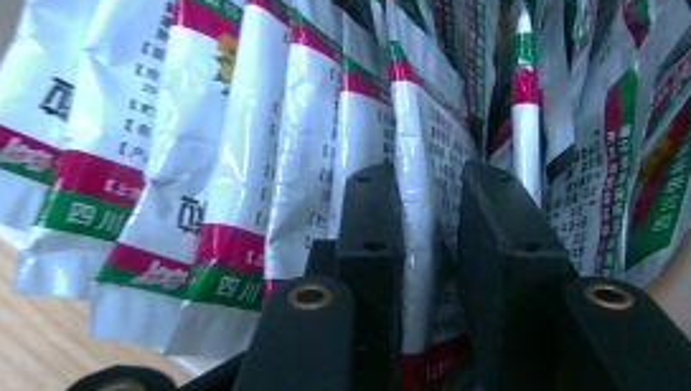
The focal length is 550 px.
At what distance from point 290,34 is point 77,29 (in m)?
0.04

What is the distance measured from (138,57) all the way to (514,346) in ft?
0.27

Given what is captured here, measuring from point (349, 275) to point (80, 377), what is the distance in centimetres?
11.3

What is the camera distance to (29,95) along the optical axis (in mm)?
96

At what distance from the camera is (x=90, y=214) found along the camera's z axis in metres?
0.10

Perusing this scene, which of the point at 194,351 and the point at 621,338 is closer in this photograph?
the point at 621,338

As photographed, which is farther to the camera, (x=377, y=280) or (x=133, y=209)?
(x=133, y=209)

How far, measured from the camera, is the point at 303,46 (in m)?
0.10

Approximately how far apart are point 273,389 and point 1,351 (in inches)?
5.13

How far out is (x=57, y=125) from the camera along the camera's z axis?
0.10 meters

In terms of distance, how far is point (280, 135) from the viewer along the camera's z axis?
0.332 ft

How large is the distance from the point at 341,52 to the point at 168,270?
4.8 cm

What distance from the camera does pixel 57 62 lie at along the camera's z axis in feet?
0.32

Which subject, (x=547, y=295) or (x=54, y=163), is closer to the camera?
(x=547, y=295)

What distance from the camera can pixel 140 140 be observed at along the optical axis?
0.327ft

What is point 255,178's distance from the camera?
10.0 cm

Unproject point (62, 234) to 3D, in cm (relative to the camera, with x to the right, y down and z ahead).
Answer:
(-4.7, 0.7, 9.4)

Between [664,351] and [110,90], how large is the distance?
9.3cm

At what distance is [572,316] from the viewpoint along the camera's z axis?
0.215 feet

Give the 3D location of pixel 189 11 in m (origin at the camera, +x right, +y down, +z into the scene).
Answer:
(-0.030, -0.035, 0.106)

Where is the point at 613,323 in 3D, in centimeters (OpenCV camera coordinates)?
(3.2, 1.5, 6.3)
